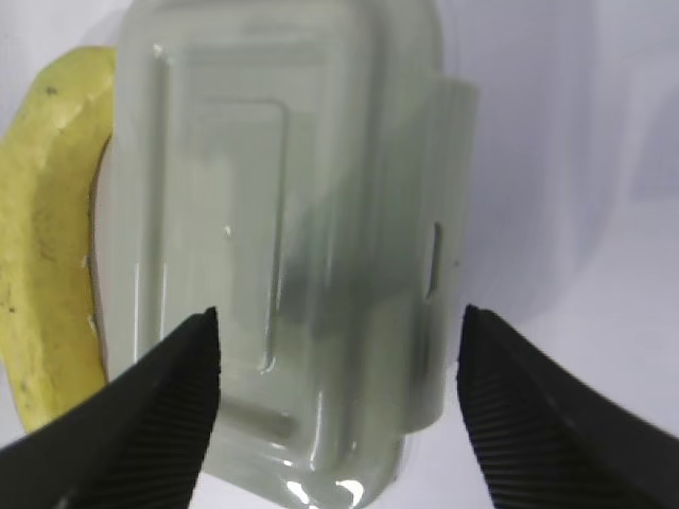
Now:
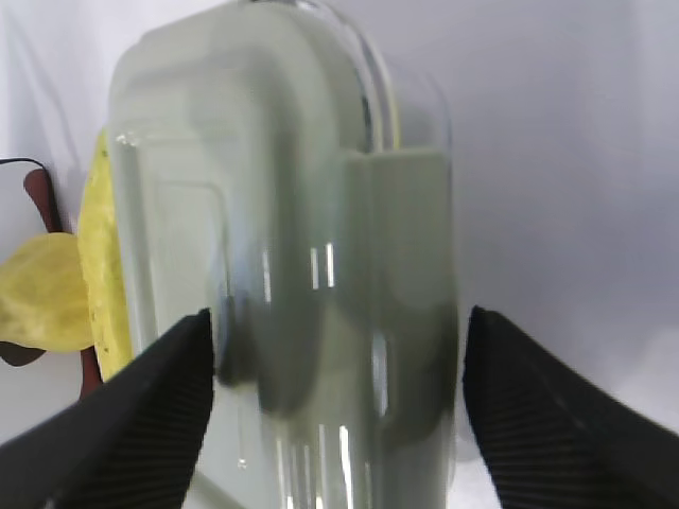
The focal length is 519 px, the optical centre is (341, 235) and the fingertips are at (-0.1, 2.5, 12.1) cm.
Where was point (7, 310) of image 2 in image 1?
out of view
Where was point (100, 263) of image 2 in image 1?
[18, 212]
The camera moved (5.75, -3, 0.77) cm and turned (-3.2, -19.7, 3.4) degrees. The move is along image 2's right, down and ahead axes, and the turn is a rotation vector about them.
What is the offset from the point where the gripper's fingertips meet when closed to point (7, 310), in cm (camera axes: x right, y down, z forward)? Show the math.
Match in image 1: out of view, so can't triangulate
Estimated depth ≈ 28.1 cm
Right of the camera ≈ -17.9 cm
Down from the camera ≈ 4.0 cm
From the fingertips = (right, down, depth) - fingertips = (-17.9, 4.0, 28.1) - (-0.1, 2.5, 12.1) = (-17.8, 1.5, 16.0) cm
Between the fingers? no
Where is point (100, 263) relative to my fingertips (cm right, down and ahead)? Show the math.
Match in image 1: (18, 212)
Lens distortion: small
Corrected for the turn = (18, 212) rotated by (3.2, 19.7, -3.4) degrees = (227, 199)
Parallax in x = 227 - 100 = 127 px
Pixels from centre = 227 - 341 = -114 px
Depth = (focal length × move right - pixels from centre × move ahead) / parallax = (519 × 5.75 - (-114) × 0.77) / 127 = (2984.25 - (-87.78)) / 127 = 3072.03 / 127 = 24.2 cm
Right of the camera = (x - centre x) × depth / focal length = (100 - 341) × 24.2 / 519 = -11.2 cm
Down from the camera = (y - centre y) × depth / focal length = (263 - 235) × 24.2 / 519 = 1.3 cm
From the fingertips = (right, down, depth) - fingertips = (-11.2, 1.3, 24.2) - (-0.1, 2.5, 12.1) = (-11.1, -1.2, 12.1) cm
Between the fingers? no
